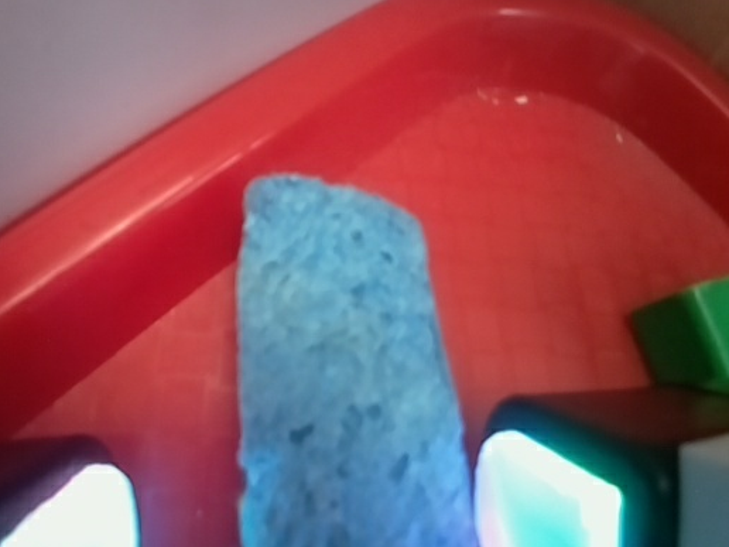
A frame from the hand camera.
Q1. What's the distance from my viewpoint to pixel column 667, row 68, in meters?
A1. 0.103 m or so.

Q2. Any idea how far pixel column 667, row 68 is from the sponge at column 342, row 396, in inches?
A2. The distance is about 4.1 in.

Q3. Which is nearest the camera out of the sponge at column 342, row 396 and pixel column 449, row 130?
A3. The sponge at column 342, row 396 is in front.

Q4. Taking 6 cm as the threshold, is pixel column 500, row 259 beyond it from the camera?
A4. Yep

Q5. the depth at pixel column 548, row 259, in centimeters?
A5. About 9.3 cm.

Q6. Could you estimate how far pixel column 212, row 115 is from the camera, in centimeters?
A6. Around 7.2 cm.

